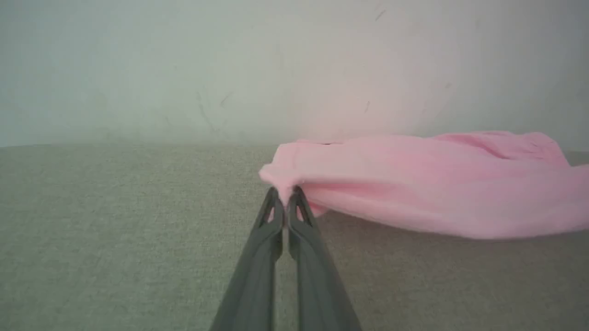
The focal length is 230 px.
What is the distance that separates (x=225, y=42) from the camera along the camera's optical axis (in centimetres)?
29.4

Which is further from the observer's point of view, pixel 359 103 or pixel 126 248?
pixel 359 103

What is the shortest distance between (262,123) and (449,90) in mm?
308

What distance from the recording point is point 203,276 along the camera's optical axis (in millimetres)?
147

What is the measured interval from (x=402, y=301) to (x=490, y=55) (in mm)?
372

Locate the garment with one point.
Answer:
[414, 184]

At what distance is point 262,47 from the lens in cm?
30.0

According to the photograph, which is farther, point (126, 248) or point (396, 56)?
point (396, 56)

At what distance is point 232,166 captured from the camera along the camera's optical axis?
0.798 feet

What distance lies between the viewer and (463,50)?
0.311 meters

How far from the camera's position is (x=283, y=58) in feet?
1.024

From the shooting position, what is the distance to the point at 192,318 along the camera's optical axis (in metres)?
0.129

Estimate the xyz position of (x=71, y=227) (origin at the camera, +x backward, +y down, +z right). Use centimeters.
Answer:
(-16.7, 5.1, -16.8)

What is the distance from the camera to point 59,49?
11.21 inches

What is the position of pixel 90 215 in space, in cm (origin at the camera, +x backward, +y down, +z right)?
(-17.7, 4.3, -16.1)

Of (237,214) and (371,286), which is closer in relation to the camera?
(371,286)

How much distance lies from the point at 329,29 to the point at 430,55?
152 mm

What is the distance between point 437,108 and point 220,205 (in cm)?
38.1
